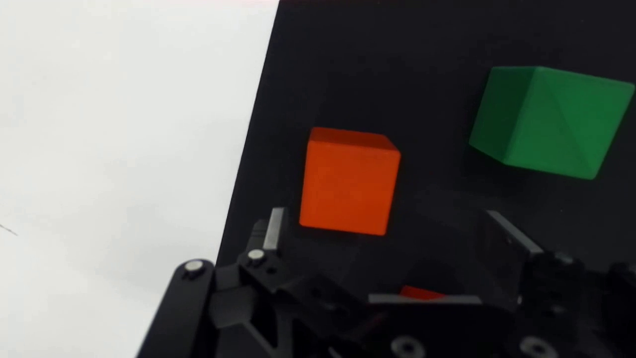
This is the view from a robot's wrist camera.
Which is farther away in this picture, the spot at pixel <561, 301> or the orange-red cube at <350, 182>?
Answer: the orange-red cube at <350, 182>
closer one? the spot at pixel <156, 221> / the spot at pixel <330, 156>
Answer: the spot at pixel <330, 156>
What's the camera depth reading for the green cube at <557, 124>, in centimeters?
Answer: 18.1 centimetres
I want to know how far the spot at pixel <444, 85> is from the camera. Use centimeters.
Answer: 23.4 centimetres
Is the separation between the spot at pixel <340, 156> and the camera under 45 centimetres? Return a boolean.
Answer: true
